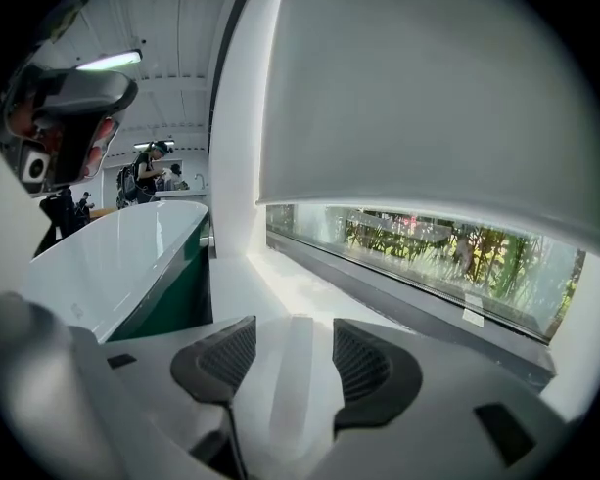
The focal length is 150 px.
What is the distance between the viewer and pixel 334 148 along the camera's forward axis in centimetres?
20.1

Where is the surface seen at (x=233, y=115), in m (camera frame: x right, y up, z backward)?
(-0.232, 0.442, -0.411)

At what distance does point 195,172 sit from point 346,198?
5846 mm

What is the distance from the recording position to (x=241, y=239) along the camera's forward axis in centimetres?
53.9

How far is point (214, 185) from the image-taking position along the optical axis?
1.475 feet

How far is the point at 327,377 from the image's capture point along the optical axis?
13.1 centimetres

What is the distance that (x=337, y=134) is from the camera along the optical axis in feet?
0.630

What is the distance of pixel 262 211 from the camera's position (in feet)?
1.836

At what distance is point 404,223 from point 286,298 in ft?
1.145

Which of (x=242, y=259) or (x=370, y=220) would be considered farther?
(x=242, y=259)

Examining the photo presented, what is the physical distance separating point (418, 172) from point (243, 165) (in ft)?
1.703

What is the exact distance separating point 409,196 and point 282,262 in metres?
0.407

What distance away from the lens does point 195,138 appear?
10.308 feet

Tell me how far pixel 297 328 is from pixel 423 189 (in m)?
0.241

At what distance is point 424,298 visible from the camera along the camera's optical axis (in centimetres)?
20.8

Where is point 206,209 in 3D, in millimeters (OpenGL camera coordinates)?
(-482, 159, -682)

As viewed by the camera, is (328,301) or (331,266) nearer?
(328,301)

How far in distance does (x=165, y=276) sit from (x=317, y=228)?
550 millimetres

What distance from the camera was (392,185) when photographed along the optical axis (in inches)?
5.38

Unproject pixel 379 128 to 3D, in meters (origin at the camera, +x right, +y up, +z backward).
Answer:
(0.091, 0.128, -0.137)

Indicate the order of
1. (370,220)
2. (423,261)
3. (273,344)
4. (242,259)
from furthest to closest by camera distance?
(242,259)
(370,220)
(423,261)
(273,344)

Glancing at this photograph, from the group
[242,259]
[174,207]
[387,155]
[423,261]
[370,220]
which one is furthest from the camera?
[174,207]

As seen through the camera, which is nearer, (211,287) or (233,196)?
(211,287)
